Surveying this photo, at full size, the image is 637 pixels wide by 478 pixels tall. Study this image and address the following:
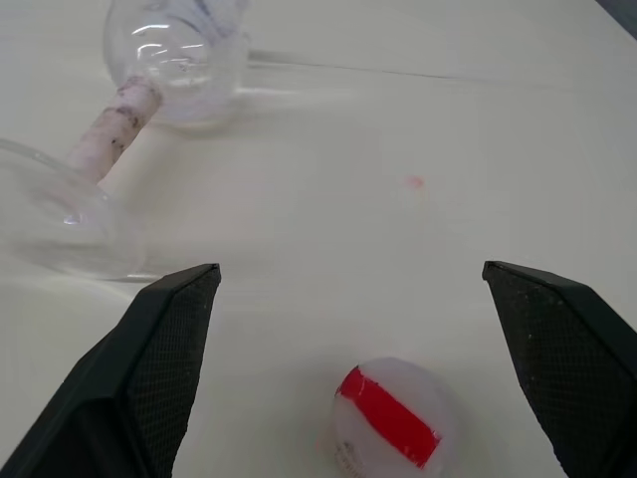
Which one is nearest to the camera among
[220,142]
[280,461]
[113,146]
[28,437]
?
[28,437]

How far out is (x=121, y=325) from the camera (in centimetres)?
6.7

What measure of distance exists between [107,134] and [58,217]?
0.041 metres

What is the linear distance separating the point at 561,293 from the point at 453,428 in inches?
2.58

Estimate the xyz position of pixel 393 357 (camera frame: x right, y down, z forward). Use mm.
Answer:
(28, 41, 137)

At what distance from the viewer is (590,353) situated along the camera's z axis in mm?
64

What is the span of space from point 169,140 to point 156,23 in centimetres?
5.5

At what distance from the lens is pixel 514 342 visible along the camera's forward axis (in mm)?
88

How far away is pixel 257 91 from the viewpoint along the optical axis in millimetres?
243

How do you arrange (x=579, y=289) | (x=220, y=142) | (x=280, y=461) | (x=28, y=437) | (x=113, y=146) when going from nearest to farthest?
(x=28, y=437) < (x=579, y=289) < (x=280, y=461) < (x=113, y=146) < (x=220, y=142)

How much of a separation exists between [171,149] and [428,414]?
171 millimetres

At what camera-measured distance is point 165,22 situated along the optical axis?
18.0cm

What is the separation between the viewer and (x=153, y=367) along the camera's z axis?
2.51 inches

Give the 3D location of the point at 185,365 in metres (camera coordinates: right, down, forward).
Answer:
(-0.025, 0.024, 0.076)

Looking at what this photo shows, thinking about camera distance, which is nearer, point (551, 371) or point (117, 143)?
point (551, 371)

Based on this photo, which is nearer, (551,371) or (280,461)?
(551,371)

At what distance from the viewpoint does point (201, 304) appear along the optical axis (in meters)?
0.088

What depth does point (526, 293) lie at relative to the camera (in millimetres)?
84

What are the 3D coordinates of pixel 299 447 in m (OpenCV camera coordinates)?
(-0.004, 0.063, 0.119)

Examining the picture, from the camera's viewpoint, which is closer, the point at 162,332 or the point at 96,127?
the point at 162,332

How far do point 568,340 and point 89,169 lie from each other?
0.168 meters

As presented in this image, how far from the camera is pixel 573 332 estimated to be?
0.068 m

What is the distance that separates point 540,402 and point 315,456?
0.229 ft
